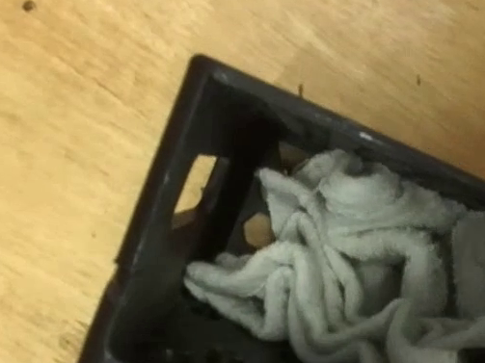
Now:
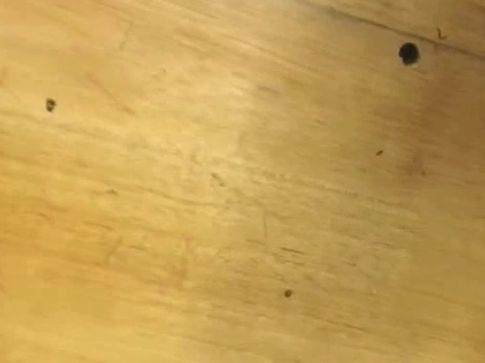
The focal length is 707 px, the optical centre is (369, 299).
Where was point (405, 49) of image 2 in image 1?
out of view
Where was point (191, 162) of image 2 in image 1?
out of view
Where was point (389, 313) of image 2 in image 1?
[160, 83]
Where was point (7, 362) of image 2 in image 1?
out of view
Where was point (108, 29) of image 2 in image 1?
out of view
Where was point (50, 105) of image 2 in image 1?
out of view
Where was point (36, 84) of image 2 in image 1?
out of view
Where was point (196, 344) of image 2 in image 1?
out of view
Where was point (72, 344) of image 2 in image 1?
out of view
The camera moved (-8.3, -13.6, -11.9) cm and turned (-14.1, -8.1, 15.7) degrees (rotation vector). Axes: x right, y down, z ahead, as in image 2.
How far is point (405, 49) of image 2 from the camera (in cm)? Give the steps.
In image 1: out of view, so can't triangulate
Depth ≈ 32.0 cm
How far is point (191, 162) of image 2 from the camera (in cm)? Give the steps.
In image 1: out of view, so can't triangulate
Depth ≈ 34.2 cm
